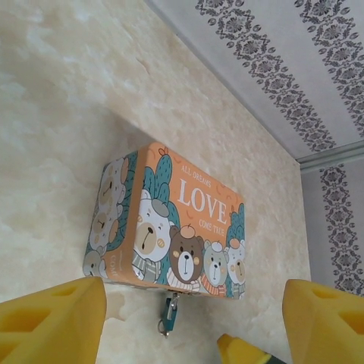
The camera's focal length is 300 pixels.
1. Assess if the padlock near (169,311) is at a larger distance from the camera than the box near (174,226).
Yep.
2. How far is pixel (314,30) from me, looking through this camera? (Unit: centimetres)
Pixel (314,30) is at a depth of 52.7 centimetres.
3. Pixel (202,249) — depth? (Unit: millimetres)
From where the picture was taken, pixel (202,249) is about 302 millimetres away.
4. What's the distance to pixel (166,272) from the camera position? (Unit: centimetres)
Relative to the camera, pixel (166,272) sits at a depth of 25.6 centimetres.
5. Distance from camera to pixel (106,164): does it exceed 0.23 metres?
Yep.
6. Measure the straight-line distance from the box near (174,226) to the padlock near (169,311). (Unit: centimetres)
Measured point to point, the box near (174,226) and the padlock near (169,311) are 11.3 centimetres apart.
